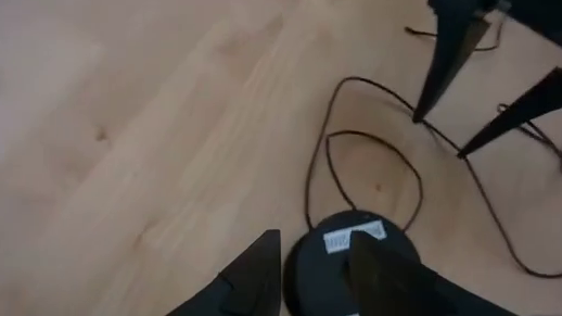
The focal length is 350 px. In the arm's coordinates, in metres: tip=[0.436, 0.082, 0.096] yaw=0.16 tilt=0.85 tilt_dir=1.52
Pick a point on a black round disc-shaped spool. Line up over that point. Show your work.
Black round disc-shaped spool: pixel (321, 306)
Going straight down, the gripper lands at: (263, 299)
Error right in the image ≈ 0.023 m
Error up in the image ≈ -0.007 m
Image right, in the arm's axes = (cos(yaw), sin(yaw)) = (cos(0.16), sin(0.16)) = (0.987, 0.159)
Image up, in the arm's axes = (-sin(yaw), cos(yaw)) = (-0.159, 0.987)
Move = error right · image right + error up · image up = 0.023 · (0.987, 0.159) + (-0.007) · (-0.159, 0.987) = (0.024, -0.003) m
Target = tip + move = (0.436, 0.082) + (0.024, -0.003) = (0.460, 0.079) m
Distance to move = √(0.024² + (-0.003)²) = 0.024 m
Already lined up (within 0.02 m)? 0.024 ≥ 0.02, so no
